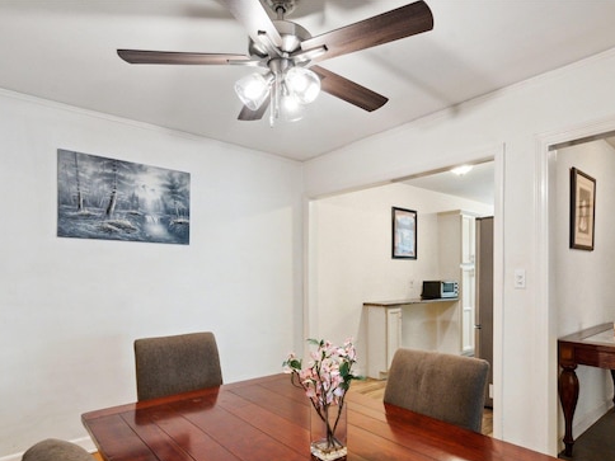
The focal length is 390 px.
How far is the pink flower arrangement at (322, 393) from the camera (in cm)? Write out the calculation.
Opposite edges: (293, 354), (332, 451)
Actual span ≈ 32.0 cm
Span in the image = √((332 - 293)² + (451 - 354)²) = 105 px
Depth = focal length × actual span / span in the image = 390 × 32.0 / 105 = 118.9 cm
